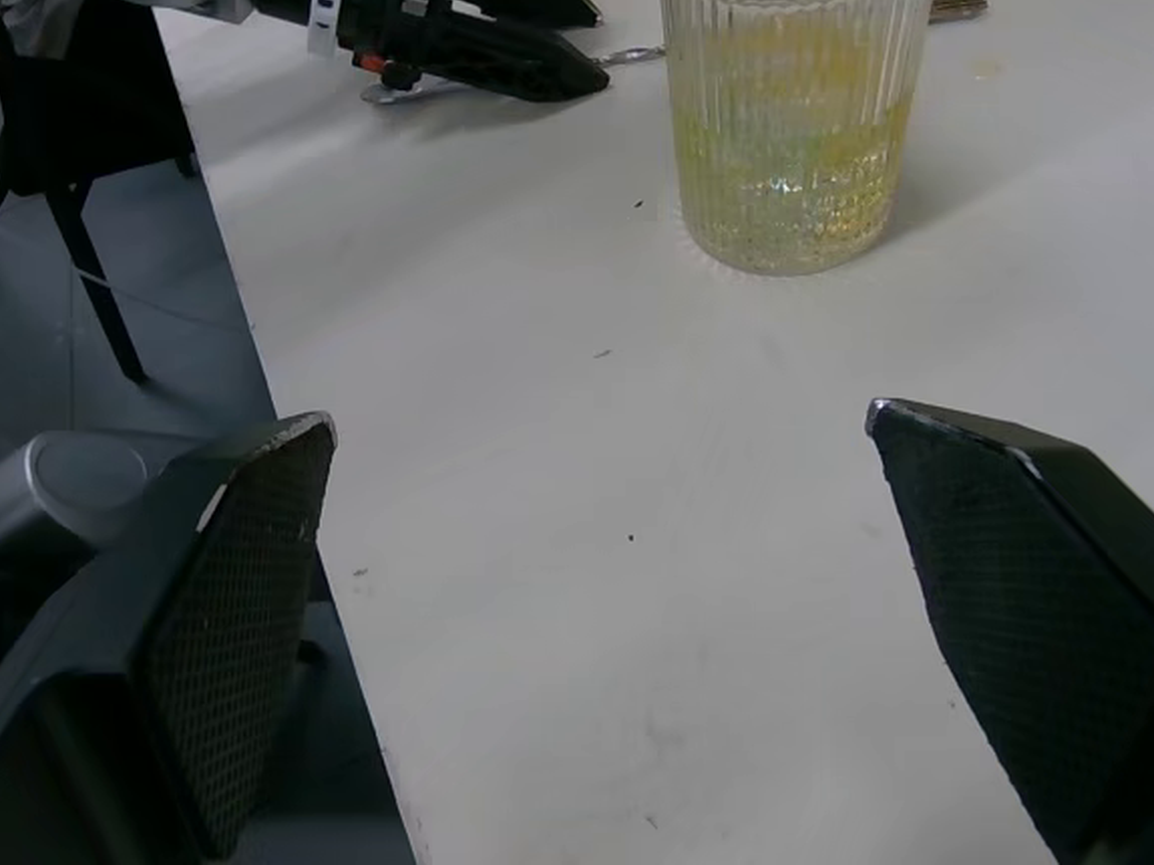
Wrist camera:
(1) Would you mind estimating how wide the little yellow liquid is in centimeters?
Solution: Roughly 6.2 centimetres.
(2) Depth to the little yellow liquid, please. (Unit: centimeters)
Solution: Roughly 20.8 centimetres.
